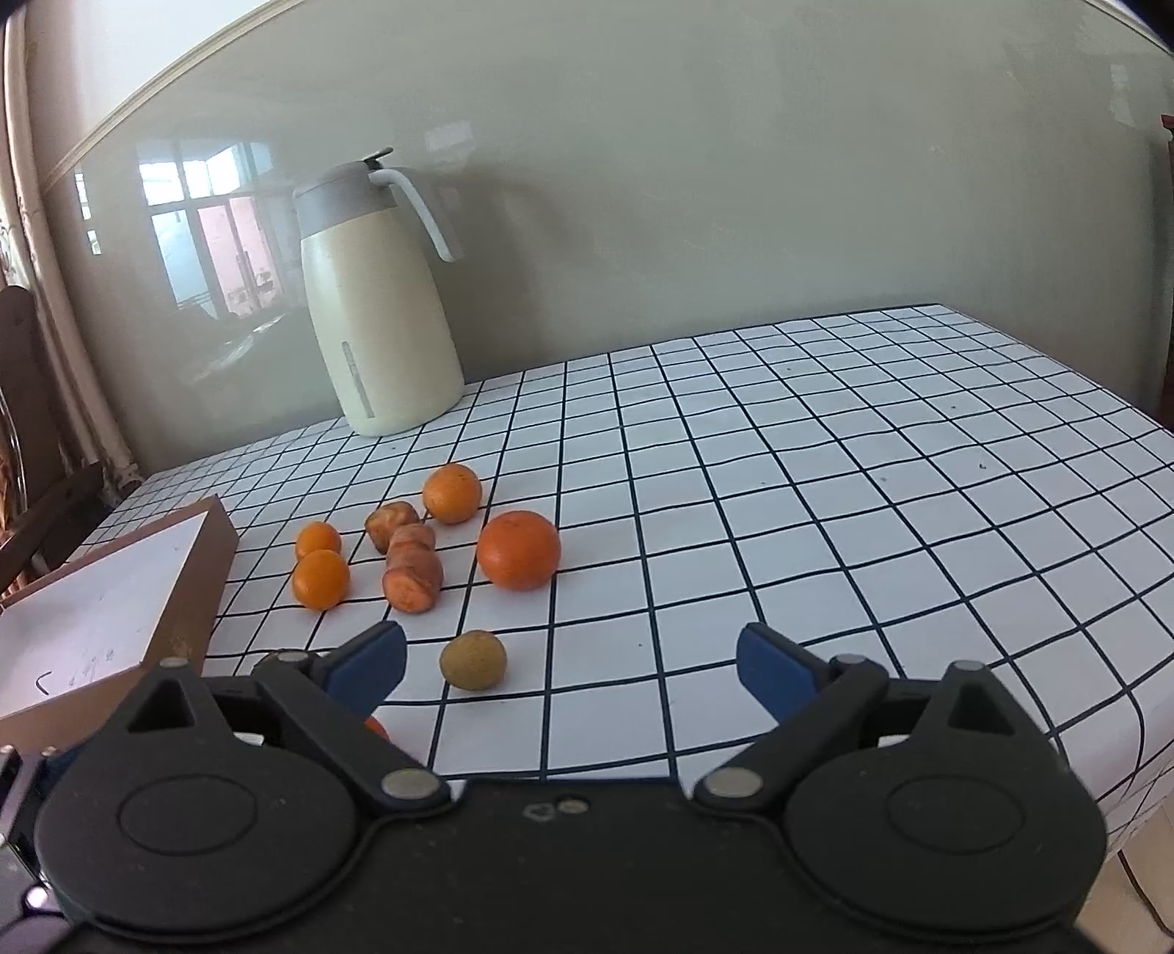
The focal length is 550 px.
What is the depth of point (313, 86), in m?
0.44
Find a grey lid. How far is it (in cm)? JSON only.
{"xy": [344, 194], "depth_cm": 40.8}
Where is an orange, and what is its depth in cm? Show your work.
Position in the image: (519, 548)
Opposite edges: (476, 550), (560, 550)
Size in the image = 560 − 476 = 84 px
Physical size ≈ 4.1 cm
Depth = focal length × physical size / size in the image = 550 × 4.1 / 84 = 26.8 cm
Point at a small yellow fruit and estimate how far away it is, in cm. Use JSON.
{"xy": [475, 657], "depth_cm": 21.4}
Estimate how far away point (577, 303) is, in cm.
58.1
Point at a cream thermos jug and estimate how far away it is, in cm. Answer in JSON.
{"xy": [376, 312], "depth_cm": 45.8}
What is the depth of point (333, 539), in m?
0.33
